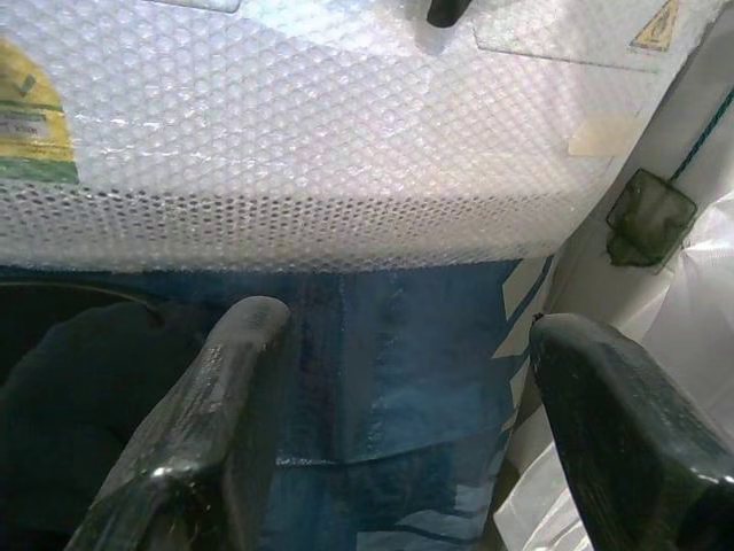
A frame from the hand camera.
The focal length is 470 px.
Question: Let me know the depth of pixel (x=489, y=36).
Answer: about 30.0 cm

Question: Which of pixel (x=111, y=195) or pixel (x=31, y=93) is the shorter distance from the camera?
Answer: pixel (x=31, y=93)

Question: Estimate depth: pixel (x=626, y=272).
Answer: about 53.5 cm

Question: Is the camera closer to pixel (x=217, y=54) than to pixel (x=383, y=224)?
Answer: yep

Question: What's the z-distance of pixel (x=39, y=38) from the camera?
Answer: about 22.4 cm

